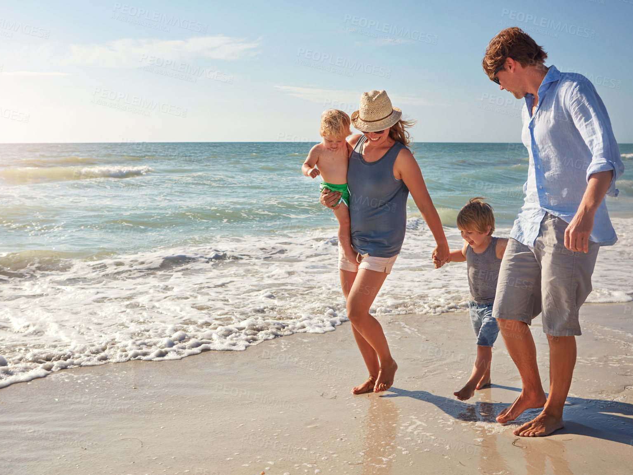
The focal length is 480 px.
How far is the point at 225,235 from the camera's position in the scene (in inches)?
400

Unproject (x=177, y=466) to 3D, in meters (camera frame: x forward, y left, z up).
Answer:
(2.41, 0.70, -1.16)

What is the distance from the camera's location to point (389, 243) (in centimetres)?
305

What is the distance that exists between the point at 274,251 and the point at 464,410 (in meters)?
5.82

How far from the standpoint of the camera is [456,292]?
19.2 feet

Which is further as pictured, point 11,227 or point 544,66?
point 11,227

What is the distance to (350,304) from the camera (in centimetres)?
307

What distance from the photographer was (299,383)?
3.48 m

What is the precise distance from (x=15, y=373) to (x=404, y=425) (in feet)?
9.69

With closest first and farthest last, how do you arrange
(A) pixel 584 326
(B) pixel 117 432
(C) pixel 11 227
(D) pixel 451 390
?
1. (B) pixel 117 432
2. (D) pixel 451 390
3. (A) pixel 584 326
4. (C) pixel 11 227

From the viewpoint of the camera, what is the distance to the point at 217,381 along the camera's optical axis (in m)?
3.52

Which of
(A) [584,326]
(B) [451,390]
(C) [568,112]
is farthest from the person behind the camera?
(A) [584,326]

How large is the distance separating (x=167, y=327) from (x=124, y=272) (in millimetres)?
2896

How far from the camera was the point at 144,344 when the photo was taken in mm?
4239

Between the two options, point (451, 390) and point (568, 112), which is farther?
point (451, 390)

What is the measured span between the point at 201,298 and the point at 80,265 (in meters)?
3.04

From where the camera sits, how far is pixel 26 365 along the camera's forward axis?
12.4 ft

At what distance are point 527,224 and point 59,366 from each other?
11.6 ft

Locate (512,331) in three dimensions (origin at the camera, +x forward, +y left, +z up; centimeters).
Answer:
(269, -108, -52)

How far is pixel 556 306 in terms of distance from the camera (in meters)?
2.44

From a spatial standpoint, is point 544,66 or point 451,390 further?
point 451,390

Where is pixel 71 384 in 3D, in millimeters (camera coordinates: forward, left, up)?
(3499, 1804, -1079)

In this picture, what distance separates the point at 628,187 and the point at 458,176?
7.60 m
